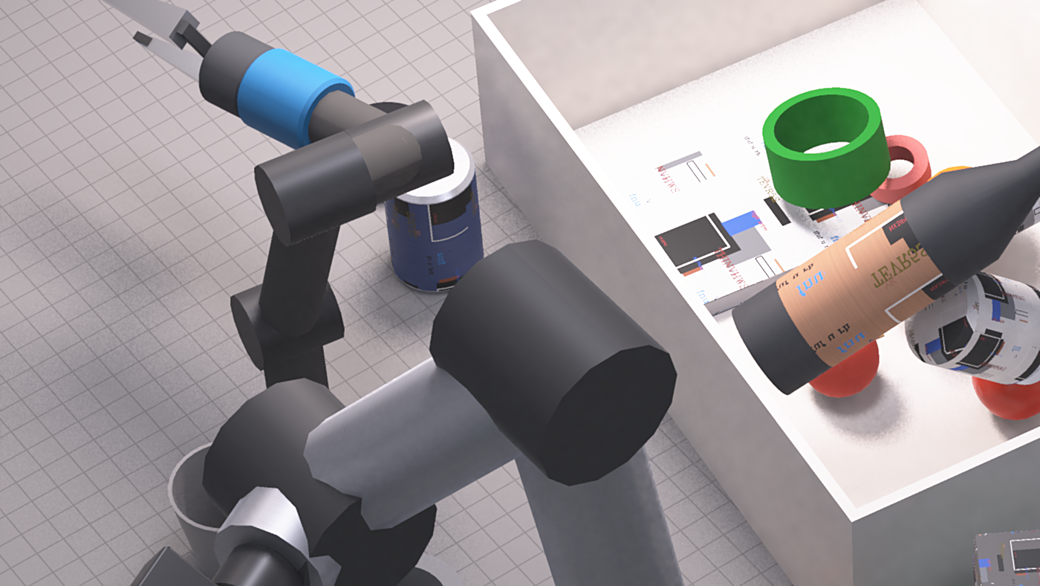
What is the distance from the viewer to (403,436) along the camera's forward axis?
314.9 centimetres

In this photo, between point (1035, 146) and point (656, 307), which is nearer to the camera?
point (656, 307)

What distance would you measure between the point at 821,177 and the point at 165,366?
535 mm

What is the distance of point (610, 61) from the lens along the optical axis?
3.95 metres

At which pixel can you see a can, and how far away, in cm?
(437, 228), 381.9 cm

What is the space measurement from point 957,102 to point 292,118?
1.993ft

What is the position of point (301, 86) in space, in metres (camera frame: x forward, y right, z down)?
(3.678, -0.164, -0.155)

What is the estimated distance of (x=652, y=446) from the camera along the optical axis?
12.323ft

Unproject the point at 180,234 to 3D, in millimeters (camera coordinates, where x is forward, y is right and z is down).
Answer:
(3938, -273, -47)

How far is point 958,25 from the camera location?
399.6 cm

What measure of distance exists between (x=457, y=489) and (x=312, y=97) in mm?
572

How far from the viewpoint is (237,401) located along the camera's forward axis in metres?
3.81

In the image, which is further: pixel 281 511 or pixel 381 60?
pixel 381 60

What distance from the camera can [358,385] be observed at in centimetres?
381.7

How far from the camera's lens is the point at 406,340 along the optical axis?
3.85 m

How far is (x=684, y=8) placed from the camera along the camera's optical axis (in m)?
3.95

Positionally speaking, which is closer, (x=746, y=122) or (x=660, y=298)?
(x=660, y=298)

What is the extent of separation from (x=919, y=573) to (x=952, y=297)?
0.21 metres
